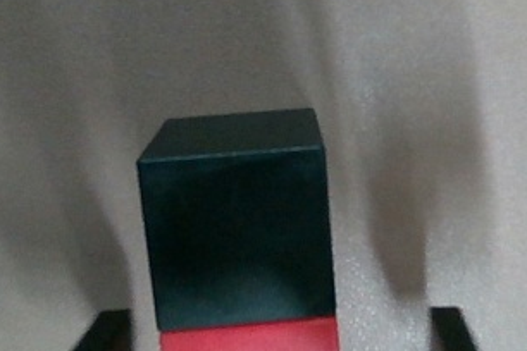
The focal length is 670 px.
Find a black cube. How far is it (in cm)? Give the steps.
Pixel: (235, 186)
Opposite edges: (146, 227), (328, 211)
Apparent size = √((328 - 146)² + (227 - 211)²) = 183 px
Physical size ≈ 3.2 cm
Depth = focal length · physical size / apparent size = 670 · 3.2 / 183 = 11.7 cm
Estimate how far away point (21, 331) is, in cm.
15.8
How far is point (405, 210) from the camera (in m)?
0.159
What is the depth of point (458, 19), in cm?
15.2
